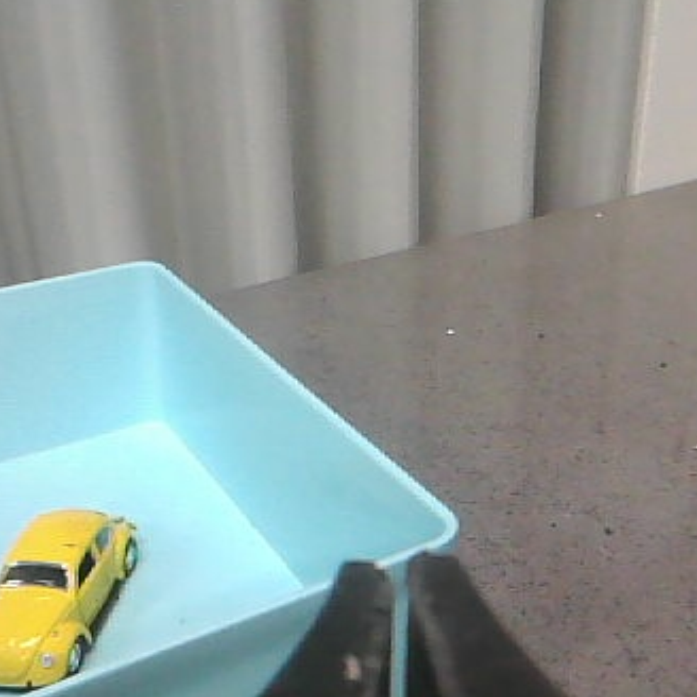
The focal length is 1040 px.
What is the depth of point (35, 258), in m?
0.766
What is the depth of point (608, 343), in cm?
73.6
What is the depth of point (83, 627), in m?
0.442
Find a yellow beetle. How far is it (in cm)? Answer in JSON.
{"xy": [62, 568], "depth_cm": 44.2}
